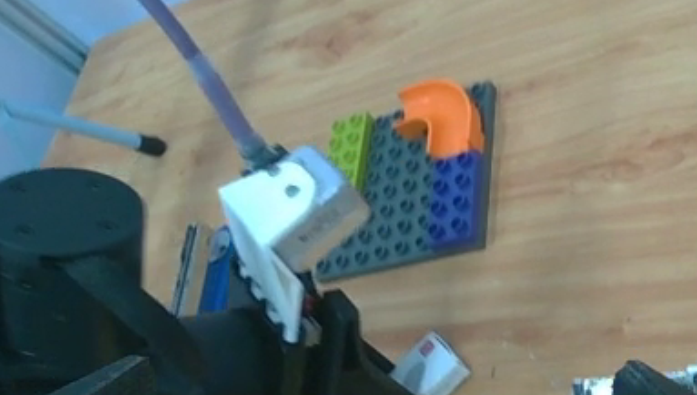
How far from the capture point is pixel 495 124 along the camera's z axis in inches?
20.44

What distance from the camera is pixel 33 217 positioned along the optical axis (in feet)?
0.921

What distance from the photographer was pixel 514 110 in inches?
20.33

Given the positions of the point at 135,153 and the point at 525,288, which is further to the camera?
the point at 135,153

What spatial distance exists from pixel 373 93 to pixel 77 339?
0.379 meters

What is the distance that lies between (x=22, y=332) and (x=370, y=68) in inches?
16.10

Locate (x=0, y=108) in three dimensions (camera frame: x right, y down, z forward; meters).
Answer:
(-0.280, -0.070, 0.667)

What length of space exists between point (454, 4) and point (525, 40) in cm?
9.0

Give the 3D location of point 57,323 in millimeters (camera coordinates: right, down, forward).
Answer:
(-101, 44, 279)

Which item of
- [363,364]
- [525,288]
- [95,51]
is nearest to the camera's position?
[363,364]

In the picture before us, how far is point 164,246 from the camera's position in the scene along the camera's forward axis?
690 mm

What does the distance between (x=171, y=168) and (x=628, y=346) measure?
48.9 cm

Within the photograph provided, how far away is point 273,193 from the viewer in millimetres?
323

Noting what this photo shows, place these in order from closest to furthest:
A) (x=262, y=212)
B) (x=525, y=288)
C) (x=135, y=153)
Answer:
(x=262, y=212), (x=525, y=288), (x=135, y=153)

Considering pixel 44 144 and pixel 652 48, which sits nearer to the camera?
pixel 652 48

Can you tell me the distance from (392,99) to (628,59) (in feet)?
0.605

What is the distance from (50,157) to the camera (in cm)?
92.7

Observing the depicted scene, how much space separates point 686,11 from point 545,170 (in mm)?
129

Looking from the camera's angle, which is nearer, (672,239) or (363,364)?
(363,364)

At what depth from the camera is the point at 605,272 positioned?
0.411 meters

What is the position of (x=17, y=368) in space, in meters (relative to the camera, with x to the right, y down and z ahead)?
(-0.119, 0.062, 0.289)

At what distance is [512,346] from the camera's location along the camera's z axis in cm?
42.3

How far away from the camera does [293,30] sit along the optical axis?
0.741 m
